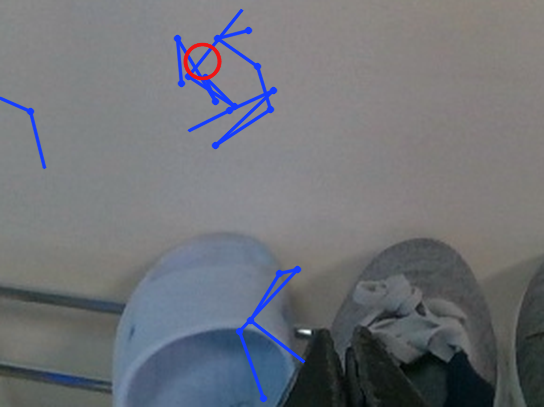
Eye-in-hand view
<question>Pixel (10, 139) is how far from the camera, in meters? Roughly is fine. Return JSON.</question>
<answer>{"result_m": 0.48}</answer>
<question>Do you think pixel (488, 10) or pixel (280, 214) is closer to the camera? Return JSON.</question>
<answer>{"result": "pixel (488, 10)"}</answer>
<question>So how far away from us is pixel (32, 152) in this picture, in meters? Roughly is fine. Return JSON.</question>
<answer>{"result_m": 0.48}</answer>
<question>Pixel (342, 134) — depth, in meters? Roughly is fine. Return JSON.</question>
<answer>{"result_m": 0.43}</answer>
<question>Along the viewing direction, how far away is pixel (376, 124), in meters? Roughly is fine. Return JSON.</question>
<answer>{"result_m": 0.42}</answer>
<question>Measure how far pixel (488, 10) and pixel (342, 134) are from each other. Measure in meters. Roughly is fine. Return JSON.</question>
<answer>{"result_m": 0.11}</answer>
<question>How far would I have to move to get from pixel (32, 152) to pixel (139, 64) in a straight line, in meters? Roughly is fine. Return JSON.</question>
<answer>{"result_m": 0.10}</answer>
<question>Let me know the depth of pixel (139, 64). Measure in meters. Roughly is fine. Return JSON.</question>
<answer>{"result_m": 0.43}</answer>
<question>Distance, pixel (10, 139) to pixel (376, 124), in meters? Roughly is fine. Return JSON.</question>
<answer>{"result_m": 0.23}</answer>
